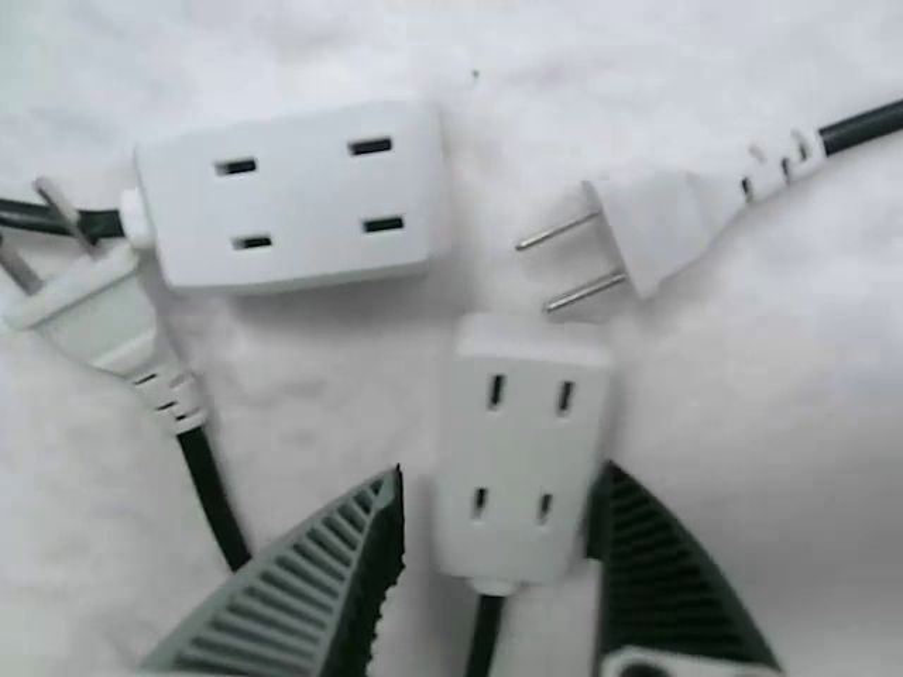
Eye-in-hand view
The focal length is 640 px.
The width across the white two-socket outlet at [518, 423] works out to 3.1 cm.
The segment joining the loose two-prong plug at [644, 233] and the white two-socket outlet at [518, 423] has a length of 3.9 cm.
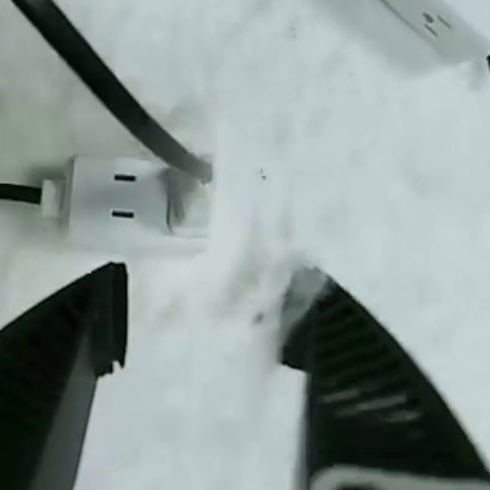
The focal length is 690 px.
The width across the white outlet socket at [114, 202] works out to 3.2 cm.
